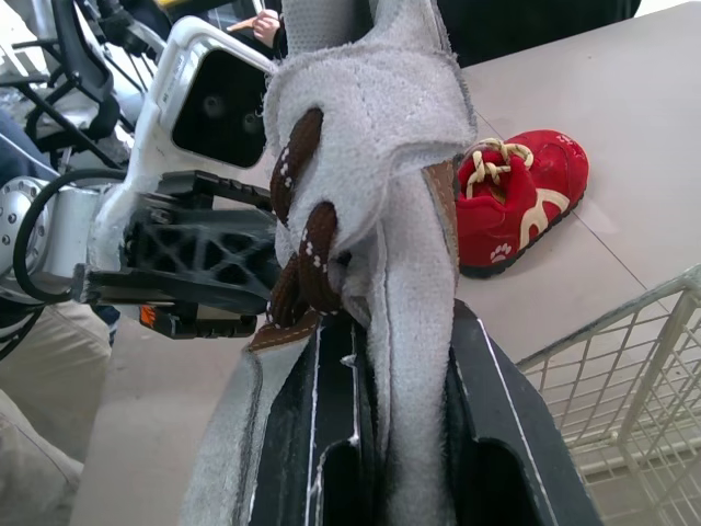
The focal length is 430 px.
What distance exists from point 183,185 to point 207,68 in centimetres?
4.4

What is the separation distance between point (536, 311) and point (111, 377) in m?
0.318

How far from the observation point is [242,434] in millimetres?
84

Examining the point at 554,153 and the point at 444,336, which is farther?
the point at 554,153

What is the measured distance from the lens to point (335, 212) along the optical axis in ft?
0.234

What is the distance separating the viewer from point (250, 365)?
0.313 ft

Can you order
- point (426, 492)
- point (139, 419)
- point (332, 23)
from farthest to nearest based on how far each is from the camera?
point (139, 419) > point (332, 23) > point (426, 492)

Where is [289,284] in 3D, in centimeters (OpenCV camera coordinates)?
(-1.3, 0.4, 9.1)

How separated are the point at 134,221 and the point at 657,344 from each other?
0.206m

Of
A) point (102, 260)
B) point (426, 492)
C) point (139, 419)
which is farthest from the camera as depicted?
point (139, 419)

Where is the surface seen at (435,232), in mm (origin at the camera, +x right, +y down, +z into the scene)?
(14, -5, 68)

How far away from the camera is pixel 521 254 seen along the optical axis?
322 mm

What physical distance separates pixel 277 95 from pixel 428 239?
0.126ft

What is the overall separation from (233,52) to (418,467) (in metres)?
0.155

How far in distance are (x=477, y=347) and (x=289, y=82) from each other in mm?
55

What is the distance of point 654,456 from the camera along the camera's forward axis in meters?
0.213

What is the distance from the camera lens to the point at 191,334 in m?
0.150

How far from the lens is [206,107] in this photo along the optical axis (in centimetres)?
16.1

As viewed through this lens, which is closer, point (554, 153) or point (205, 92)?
point (205, 92)

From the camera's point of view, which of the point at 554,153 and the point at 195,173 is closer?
the point at 195,173

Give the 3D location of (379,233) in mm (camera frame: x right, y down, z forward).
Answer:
(5, -5, 70)

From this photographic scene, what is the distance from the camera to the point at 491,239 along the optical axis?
29.6cm

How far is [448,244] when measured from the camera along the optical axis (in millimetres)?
70
